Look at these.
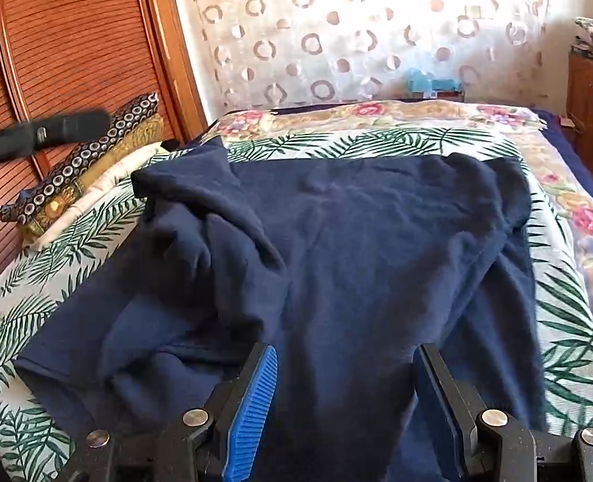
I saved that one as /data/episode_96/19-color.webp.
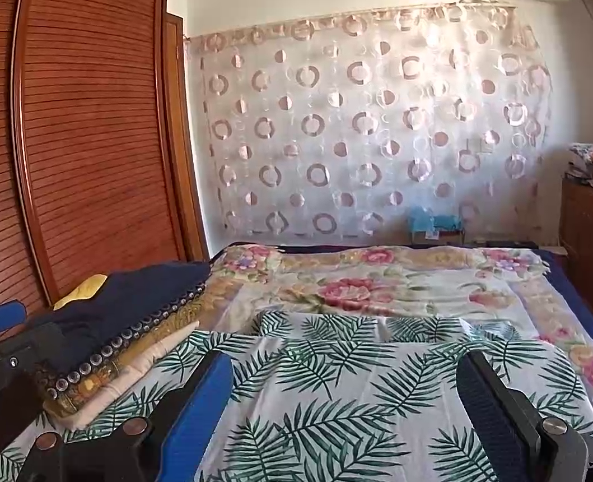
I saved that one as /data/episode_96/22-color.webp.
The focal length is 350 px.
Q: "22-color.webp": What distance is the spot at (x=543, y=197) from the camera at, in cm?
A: approx. 166.1 cm
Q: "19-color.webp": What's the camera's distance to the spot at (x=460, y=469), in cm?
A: approx. 5.6 cm
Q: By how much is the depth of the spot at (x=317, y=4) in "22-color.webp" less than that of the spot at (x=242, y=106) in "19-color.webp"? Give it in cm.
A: 48.0 cm
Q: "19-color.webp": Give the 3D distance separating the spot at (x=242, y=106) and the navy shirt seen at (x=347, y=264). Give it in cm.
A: approx. 229.7 cm
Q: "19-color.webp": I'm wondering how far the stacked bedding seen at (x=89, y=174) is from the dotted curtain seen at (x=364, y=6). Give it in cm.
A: approx. 179.9 cm
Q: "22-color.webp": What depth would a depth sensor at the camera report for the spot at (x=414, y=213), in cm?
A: approx. 197.6 cm
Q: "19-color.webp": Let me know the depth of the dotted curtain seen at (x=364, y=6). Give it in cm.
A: approx. 161.4 cm
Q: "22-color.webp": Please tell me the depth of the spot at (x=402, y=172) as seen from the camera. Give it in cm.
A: approx. 194.1 cm
